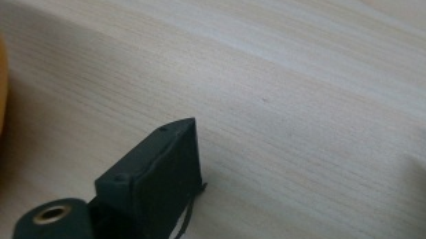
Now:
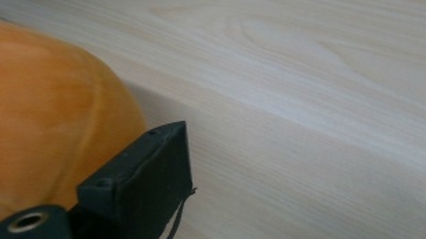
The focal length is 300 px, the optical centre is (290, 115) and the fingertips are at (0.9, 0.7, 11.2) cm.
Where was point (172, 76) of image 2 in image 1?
out of view
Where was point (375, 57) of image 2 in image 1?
out of view
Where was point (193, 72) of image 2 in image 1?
out of view
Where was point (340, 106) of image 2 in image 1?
[331, 39]
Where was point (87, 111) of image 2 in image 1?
out of view
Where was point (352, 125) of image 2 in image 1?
[349, 65]
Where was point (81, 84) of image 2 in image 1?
out of view
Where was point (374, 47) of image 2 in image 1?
out of view
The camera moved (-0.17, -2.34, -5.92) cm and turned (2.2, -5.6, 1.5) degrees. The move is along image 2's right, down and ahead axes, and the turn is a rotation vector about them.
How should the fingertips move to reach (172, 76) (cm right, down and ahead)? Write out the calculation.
Same point in image 1: out of view, so can't triangulate
Depth ≈ 22.0 cm
Right of the camera = (x - centre x) × depth / focal length = (172 - 290) × 22.0 / 300 = -8.7 cm
Down from the camera = (y - centre y) × depth / focal length = (76 - 115) × 22.0 / 300 = -2.9 cm
From the fingertips = (right, down, depth) - fingertips = (-8.7, -2.9, 22.0) - (0.9, 0.7, 11.2) = (-9.6, -3.6, 10.8) cm
Would closing now pinch that exact spot? no
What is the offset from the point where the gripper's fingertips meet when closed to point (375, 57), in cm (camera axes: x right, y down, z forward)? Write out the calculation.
Same point in image 1: out of view, so can't triangulate
Depth ≈ 21.0 cm
Right of the camera = (x - centre x) × depth / focal length = (375 - 290) × 21.0 / 300 = 6.0 cm
Down from the camera = (y - centre y) × depth / focal length = (57 - 115) × 21.0 / 300 = -4.1 cm
From the fingertips = (right, down, depth) - fingertips = (6.0, -4.1, 21.0) - (0.9, 0.7, 11.2) = (5.1, -4.8, 9.8) cm
Would closing now pinch that exact spot? no
